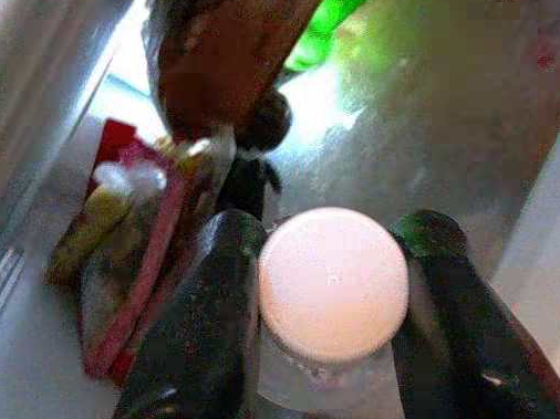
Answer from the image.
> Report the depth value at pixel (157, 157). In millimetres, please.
Estimated at 419 mm.
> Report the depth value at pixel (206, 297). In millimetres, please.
Estimated at 68 mm.
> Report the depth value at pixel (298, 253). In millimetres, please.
Estimated at 84 mm.
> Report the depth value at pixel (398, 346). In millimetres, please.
Estimated at 85 mm.
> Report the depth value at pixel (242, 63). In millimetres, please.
Estimated at 335 mm.
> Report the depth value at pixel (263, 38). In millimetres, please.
Estimated at 320 mm.
